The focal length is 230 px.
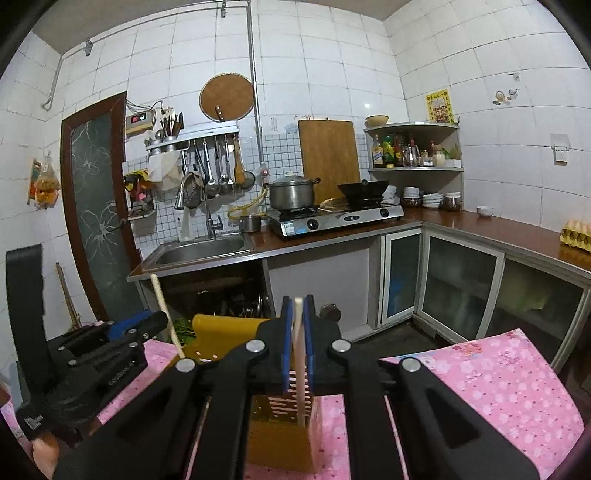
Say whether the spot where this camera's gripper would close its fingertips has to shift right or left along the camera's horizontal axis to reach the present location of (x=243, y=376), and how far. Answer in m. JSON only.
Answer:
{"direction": "left", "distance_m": 0.017}

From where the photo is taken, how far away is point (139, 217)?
1.08 m

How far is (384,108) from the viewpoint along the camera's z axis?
1579 mm

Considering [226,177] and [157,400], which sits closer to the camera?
[157,400]

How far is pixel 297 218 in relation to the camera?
1.05 metres

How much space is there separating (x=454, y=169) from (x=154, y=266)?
6.193ft

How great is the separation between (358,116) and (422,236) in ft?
3.40

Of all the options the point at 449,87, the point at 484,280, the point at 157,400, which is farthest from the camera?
the point at 449,87

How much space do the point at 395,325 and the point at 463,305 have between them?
0.54m

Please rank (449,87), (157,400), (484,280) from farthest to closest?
(449,87) > (484,280) > (157,400)

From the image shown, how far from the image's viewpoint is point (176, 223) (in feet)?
4.27

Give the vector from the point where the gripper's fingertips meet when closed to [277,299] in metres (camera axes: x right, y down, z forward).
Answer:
(-0.088, 0.231, 0.909)

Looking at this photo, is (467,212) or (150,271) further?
(467,212)

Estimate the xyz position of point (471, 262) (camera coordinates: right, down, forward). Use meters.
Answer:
(0.869, 0.099, 0.880)

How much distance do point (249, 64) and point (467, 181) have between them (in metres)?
1.77

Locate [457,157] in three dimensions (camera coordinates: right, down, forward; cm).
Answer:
(118.0, -62.4, 127.2)

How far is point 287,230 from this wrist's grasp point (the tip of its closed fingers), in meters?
0.89

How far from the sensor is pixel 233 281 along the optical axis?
101.2 centimetres

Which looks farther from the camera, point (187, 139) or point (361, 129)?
point (361, 129)

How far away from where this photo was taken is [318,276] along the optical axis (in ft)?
3.62

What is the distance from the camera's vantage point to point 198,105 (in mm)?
1188

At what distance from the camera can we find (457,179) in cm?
134.4

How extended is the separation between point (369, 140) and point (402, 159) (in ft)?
1.07

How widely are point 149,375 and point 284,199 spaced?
0.99 m

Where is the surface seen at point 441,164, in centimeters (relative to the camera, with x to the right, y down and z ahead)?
(102.5, -55.0, 130.4)

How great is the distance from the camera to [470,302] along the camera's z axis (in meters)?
0.91

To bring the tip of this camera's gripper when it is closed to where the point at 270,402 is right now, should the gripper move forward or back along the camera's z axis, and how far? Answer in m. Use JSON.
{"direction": "forward", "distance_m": 0.083}
